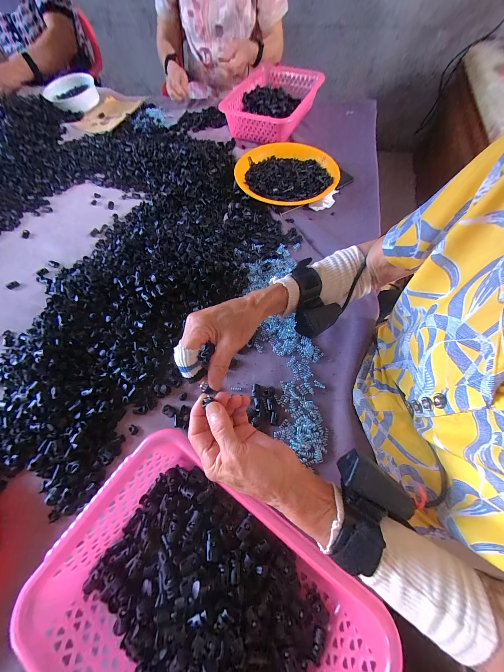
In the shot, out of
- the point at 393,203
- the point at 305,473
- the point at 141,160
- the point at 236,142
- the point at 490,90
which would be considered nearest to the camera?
the point at 305,473

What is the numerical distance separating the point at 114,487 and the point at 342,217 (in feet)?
2.096

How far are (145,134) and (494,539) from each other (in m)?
1.052

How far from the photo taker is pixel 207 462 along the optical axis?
231mm

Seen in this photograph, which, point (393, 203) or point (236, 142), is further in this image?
point (393, 203)

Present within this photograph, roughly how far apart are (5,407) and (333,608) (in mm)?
510

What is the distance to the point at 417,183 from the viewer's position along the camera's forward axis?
1436 millimetres

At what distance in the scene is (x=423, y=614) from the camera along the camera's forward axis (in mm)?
189

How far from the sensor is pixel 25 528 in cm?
31.1

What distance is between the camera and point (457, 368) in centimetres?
22.3

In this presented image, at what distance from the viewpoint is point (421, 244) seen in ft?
0.833

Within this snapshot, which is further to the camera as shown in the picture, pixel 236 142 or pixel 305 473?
pixel 236 142

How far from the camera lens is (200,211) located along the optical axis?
1.766 feet

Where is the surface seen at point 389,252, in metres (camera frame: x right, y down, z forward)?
(0.171, -0.104, 0.292)

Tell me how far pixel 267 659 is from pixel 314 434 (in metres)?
0.223

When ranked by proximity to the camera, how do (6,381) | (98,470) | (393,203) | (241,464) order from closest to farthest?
(241,464)
(98,470)
(6,381)
(393,203)

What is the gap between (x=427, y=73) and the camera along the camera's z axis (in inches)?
46.03

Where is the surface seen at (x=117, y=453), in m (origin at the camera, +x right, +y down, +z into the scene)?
(-0.195, 0.171, 0.342)

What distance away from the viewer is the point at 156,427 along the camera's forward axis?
1.175ft

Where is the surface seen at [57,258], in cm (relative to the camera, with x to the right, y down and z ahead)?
(-42.6, -17.1, 51.7)

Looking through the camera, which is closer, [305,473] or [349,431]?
[305,473]

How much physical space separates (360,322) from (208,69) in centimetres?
108.2

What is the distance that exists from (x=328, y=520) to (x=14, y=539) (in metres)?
0.400
